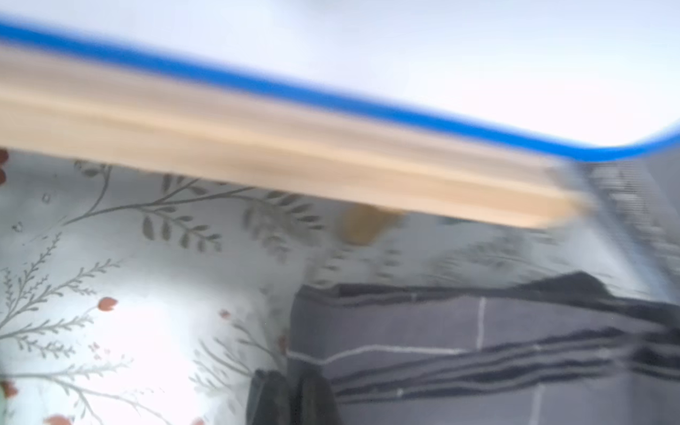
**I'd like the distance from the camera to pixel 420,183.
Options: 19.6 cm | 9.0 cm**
9.0 cm

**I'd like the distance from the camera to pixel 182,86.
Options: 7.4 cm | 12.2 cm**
7.4 cm

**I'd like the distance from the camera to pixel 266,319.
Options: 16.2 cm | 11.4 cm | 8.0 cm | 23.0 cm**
16.2 cm

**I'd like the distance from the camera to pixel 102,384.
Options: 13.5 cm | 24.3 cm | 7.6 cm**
13.5 cm

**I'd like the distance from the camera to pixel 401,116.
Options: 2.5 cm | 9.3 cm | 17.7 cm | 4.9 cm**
9.3 cm

